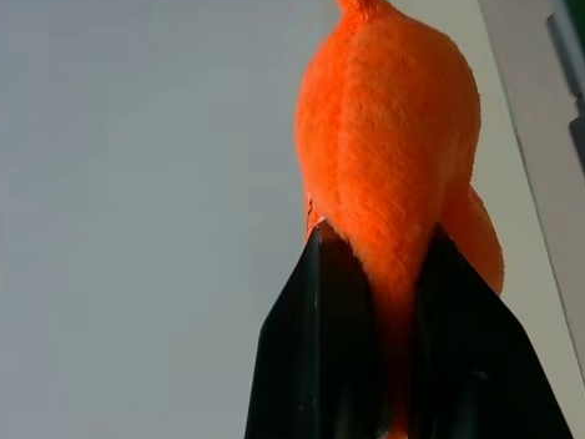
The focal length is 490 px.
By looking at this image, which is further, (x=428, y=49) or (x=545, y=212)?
(x=545, y=212)

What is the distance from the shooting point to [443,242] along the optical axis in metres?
0.072

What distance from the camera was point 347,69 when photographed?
0.075 meters

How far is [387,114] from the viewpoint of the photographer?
0.230 ft

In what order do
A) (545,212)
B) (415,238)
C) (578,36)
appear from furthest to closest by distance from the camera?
1. (545,212)
2. (578,36)
3. (415,238)

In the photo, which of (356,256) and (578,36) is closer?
(356,256)

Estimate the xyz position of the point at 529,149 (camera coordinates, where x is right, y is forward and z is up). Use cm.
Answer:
(14.2, 28.3, 4.2)

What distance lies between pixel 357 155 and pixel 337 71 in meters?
0.015

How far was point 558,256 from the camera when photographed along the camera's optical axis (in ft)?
0.856

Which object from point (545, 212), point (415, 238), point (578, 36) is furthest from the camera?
point (545, 212)

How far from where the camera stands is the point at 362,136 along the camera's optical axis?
0.071m

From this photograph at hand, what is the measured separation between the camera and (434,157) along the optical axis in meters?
0.072

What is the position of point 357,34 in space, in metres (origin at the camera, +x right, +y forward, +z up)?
(0.010, 0.077, 0.030)

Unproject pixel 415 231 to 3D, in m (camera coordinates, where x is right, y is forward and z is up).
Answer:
(0.017, 0.069, -0.002)

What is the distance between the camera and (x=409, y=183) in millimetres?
69

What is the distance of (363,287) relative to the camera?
0.223 ft

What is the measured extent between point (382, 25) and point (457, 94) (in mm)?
16

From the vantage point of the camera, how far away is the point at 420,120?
7.1 cm

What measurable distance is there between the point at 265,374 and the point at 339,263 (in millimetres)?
18

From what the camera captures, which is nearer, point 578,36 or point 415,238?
point 415,238

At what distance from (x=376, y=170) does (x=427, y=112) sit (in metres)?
0.012

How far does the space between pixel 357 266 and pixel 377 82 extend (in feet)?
0.090
